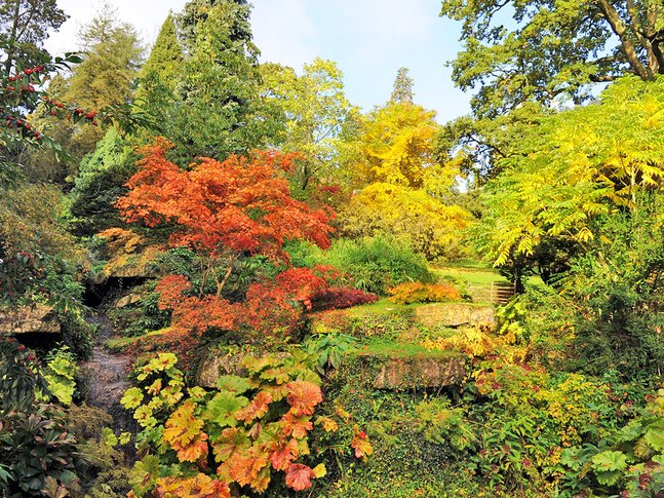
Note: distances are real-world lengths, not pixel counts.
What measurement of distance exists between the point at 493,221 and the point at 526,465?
4.25 meters

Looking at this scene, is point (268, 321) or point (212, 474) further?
point (268, 321)

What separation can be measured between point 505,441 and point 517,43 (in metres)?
11.5

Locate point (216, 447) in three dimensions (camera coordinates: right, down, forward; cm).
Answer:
(-129, 220, 466)

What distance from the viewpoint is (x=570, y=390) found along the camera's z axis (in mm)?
5373

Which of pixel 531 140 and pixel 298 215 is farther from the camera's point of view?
pixel 531 140

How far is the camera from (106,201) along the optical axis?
11.8 m

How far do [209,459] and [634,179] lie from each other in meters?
7.90

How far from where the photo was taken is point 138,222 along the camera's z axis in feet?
36.1

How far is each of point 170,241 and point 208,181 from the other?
1694 mm

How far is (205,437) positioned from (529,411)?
3965 mm

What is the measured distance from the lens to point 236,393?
4973 mm

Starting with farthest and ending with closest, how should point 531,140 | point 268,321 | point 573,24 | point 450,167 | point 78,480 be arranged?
point 450,167, point 573,24, point 531,140, point 268,321, point 78,480

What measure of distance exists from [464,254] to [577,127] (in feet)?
27.5

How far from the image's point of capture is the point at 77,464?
3684 mm

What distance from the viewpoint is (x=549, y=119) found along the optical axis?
27.3 feet

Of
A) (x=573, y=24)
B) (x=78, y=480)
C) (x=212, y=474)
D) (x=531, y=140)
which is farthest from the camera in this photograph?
(x=573, y=24)

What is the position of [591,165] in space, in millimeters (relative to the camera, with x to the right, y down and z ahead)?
(4299, -1378, 7093)

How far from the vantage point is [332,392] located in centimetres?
545

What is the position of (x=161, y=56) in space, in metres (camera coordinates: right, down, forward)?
(-6.84, -7.70, 16.80)

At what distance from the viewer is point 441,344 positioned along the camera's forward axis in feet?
20.1

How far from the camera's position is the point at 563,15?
1156 cm

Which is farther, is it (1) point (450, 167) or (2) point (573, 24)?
(1) point (450, 167)
